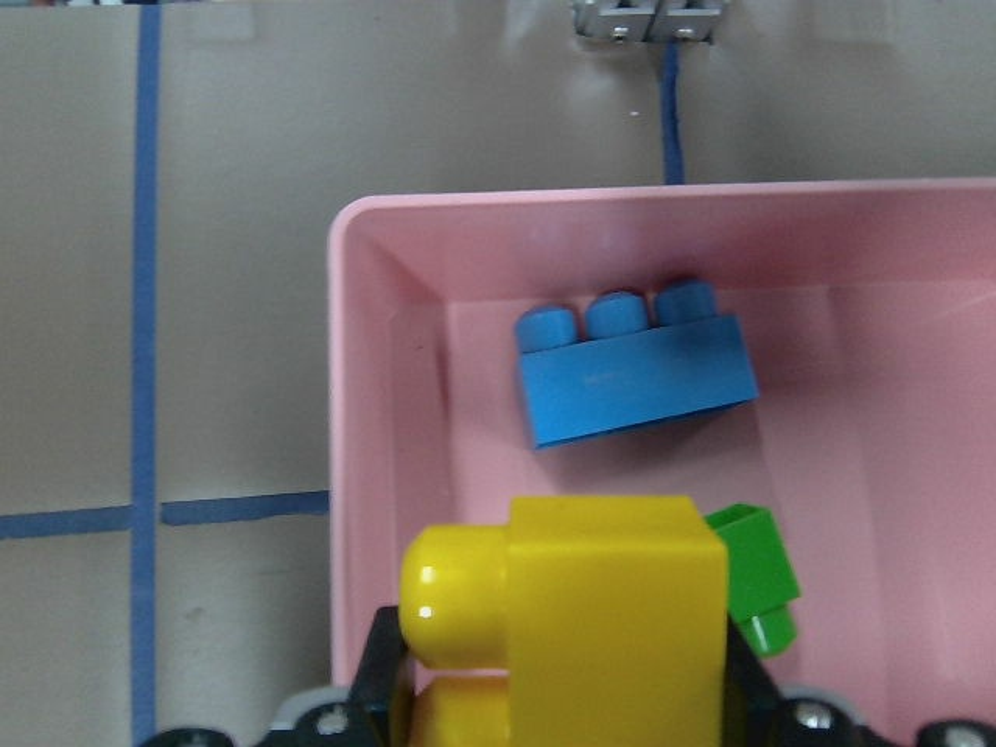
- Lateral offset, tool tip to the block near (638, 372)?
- Right 1.7 inches
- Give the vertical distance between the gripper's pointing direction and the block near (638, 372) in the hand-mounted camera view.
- Up 1.7 inches
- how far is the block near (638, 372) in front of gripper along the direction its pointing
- 5.7 inches
